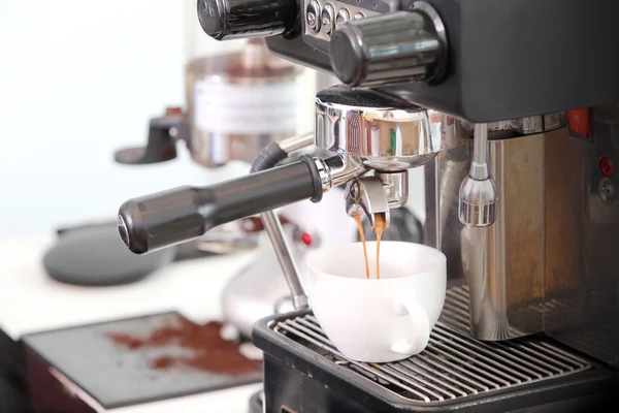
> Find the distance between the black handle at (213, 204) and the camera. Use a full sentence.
The black handle at (213, 204) is at a depth of 93.0 centimetres.
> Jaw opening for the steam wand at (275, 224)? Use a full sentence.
The steam wand at (275, 224) measures 1.0 centimetres across.
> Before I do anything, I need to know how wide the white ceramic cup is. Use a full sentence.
The estimated width of the white ceramic cup is 7.8 centimetres.
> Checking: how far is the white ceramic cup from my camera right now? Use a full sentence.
From the lens, the white ceramic cup is about 98.6 centimetres away.
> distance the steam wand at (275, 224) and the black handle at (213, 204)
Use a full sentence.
Going straight from the steam wand at (275, 224) to the black handle at (213, 204) covers 22.0 centimetres.
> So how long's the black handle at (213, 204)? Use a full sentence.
Judging from the image, the black handle at (213, 204) is about 11.1 centimetres long.
